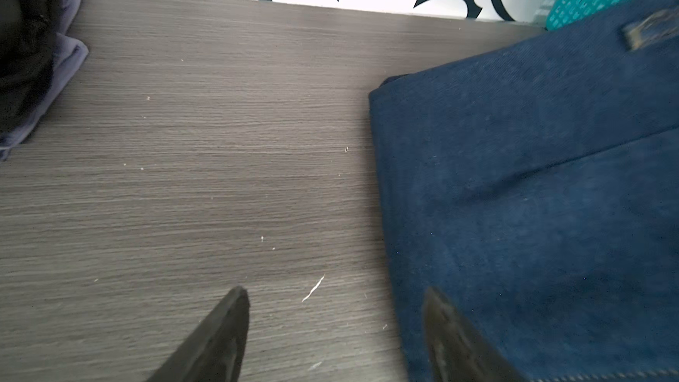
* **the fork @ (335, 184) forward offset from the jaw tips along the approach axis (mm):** Not in view.
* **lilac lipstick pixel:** Not in view.
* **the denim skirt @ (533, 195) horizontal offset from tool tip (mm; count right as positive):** 140
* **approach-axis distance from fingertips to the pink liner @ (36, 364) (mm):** No pink liner in this image.
